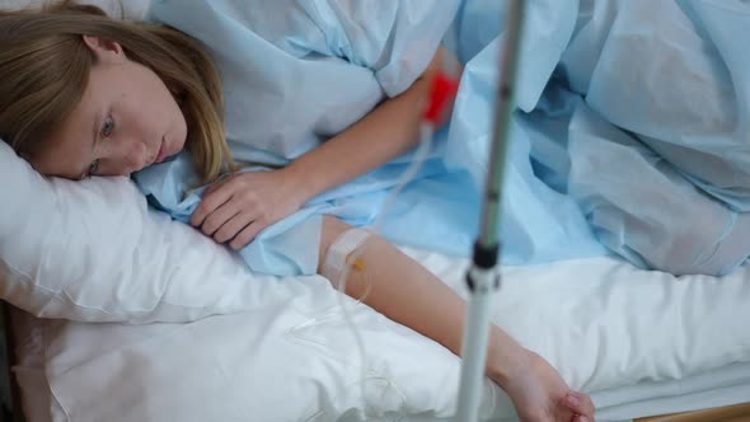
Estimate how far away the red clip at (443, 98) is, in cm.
147.5
